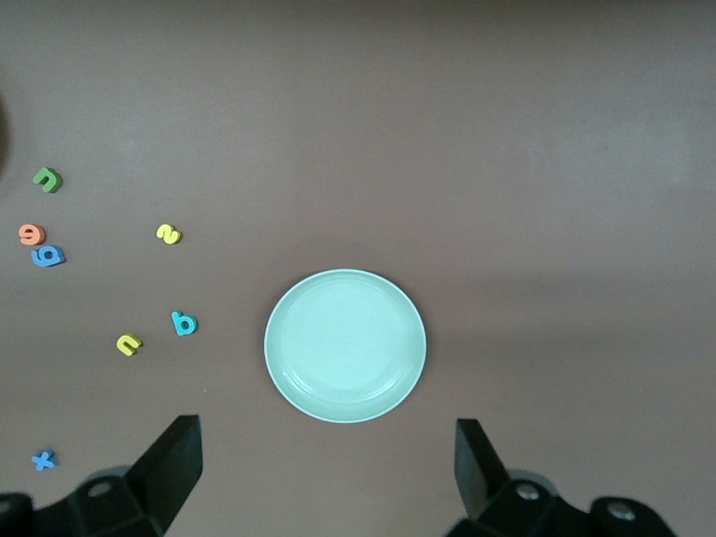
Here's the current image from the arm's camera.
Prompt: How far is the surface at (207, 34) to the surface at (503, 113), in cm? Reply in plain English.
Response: From the surface at (207, 34) to the surface at (503, 113) it is 35.7 cm.

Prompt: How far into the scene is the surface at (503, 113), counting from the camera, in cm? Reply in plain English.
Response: The camera is separated from the surface at (503, 113) by 50.9 cm.

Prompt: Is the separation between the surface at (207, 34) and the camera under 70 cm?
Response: Yes

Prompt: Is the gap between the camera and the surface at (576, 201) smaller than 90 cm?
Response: Yes

